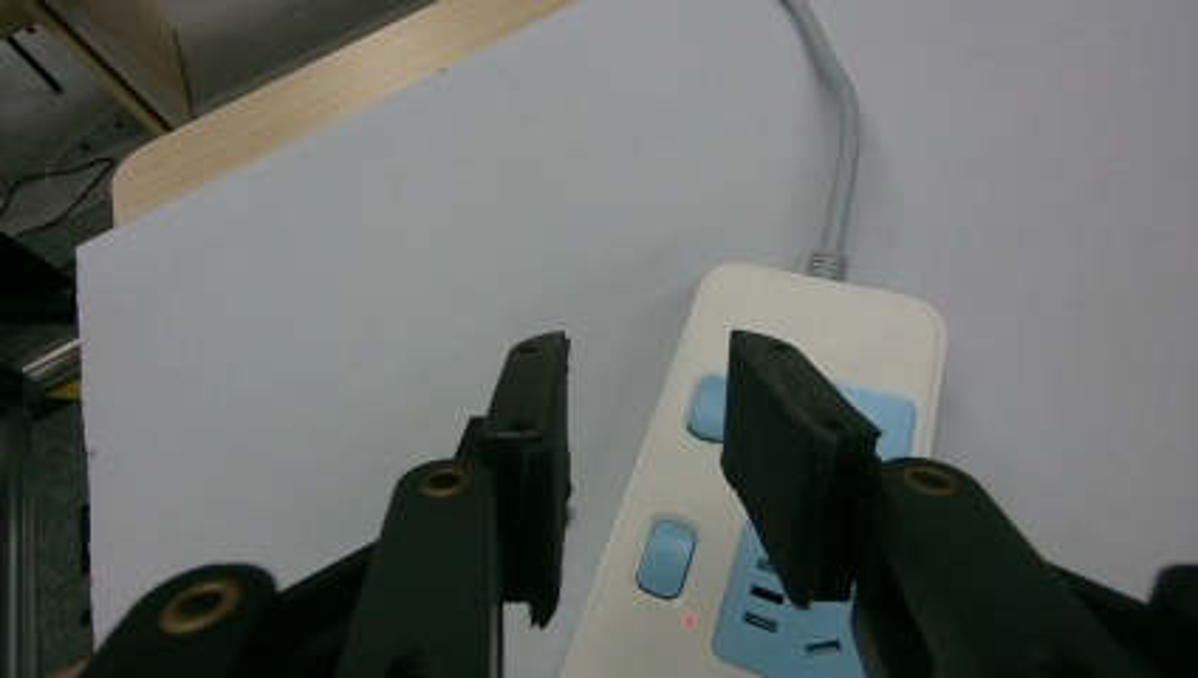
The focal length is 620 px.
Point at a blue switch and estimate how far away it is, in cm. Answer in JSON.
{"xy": [668, 555], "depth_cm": 15.5}
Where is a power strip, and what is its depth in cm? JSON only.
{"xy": [693, 614], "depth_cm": 14.8}
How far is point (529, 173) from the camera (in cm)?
27.0
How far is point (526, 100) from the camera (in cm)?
29.4
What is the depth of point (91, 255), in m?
0.296
